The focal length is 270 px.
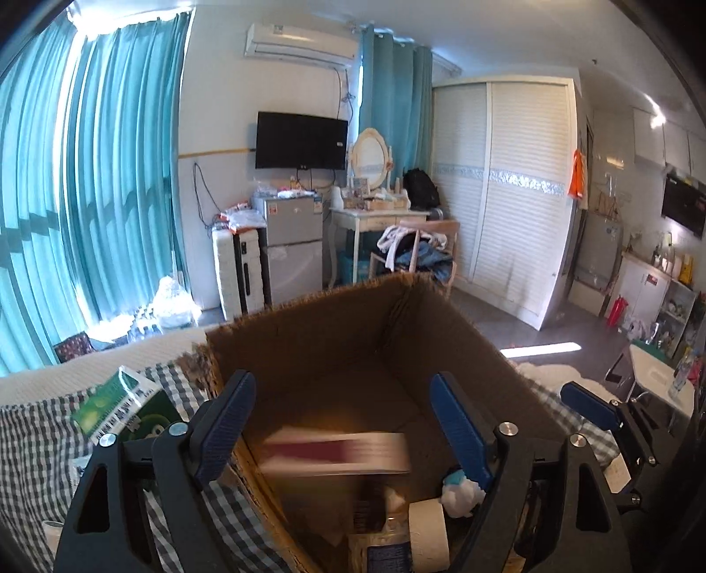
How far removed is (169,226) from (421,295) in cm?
191.7

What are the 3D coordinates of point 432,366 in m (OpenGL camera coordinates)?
(0.103, -0.072, -0.293)

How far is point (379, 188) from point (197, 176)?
1439mm

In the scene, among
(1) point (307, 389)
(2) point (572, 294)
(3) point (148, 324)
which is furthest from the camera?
(2) point (572, 294)

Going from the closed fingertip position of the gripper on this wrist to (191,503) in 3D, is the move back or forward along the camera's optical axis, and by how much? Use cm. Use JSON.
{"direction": "back", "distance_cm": 8.7}

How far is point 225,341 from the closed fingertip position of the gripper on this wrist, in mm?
101

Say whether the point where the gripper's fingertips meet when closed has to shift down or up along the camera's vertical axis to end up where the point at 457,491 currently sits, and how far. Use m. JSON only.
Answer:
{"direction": "down", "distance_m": 0.136}

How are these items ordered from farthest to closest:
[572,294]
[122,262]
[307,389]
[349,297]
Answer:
[572,294]
[122,262]
[307,389]
[349,297]

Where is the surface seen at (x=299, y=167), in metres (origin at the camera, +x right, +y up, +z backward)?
(-0.310, 0.990, -1.803)

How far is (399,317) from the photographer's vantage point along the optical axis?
12.41 inches

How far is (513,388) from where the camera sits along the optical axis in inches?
8.26

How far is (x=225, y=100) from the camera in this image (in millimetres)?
1355

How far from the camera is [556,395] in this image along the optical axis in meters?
0.273

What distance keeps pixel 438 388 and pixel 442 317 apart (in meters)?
0.187

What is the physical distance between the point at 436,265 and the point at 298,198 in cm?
96.1

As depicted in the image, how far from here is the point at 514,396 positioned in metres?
0.209

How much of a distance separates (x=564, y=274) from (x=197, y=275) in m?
2.907

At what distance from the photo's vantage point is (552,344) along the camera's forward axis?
1624mm

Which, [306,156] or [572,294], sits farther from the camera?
[572,294]

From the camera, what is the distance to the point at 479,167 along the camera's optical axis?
76.22 inches

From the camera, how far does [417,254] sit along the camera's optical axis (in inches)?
62.02

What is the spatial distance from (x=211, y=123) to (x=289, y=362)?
74.74 inches

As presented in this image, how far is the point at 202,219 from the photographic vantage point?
1655mm

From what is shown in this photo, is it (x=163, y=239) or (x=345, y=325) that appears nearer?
(x=345, y=325)

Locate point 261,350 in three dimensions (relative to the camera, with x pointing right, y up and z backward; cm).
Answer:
(-6.7, -3.9, -21.8)

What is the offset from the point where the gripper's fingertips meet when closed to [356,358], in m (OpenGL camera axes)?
(0.019, -0.035, -0.210)

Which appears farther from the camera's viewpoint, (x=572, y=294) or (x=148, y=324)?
(x=572, y=294)
